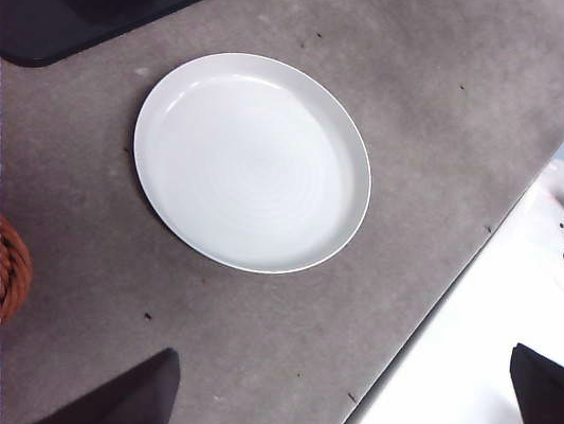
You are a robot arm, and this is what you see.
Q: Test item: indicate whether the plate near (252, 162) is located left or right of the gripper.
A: left
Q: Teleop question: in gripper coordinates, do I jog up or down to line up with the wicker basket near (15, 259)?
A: down
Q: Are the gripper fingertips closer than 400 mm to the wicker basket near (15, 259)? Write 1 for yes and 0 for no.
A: 1
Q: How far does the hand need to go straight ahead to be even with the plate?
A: 283 mm
